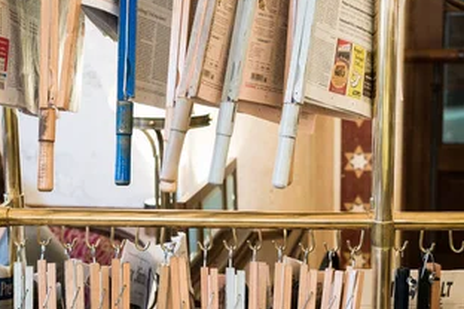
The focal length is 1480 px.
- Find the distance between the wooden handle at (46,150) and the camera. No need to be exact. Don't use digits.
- two hundred thirty-nine centimetres
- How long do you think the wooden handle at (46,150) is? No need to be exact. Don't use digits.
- thirteen centimetres
